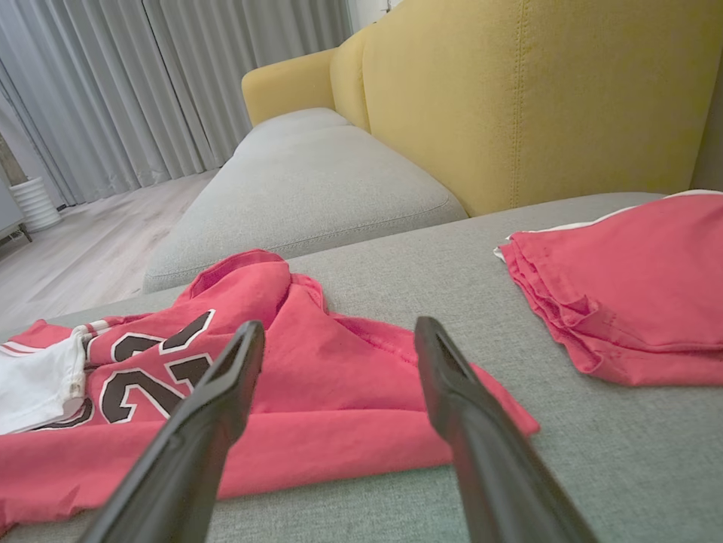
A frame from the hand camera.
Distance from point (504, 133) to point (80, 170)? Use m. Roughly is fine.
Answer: 3.9
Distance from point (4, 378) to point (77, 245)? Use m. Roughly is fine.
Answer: 2.4
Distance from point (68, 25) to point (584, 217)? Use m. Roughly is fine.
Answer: 4.0
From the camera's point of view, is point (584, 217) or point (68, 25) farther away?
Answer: point (68, 25)
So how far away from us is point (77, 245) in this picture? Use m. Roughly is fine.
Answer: 2.1
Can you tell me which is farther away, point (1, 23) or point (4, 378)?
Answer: point (1, 23)
